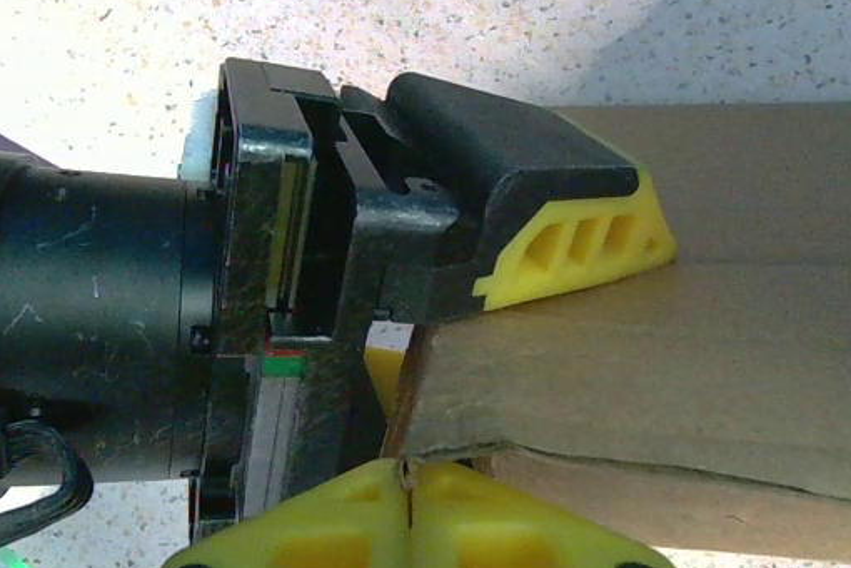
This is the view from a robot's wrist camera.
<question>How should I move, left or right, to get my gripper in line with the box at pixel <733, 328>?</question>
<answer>Right</answer>
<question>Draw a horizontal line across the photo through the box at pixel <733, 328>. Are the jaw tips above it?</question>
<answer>No</answer>
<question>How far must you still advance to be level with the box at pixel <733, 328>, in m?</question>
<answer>~0.026 m</answer>
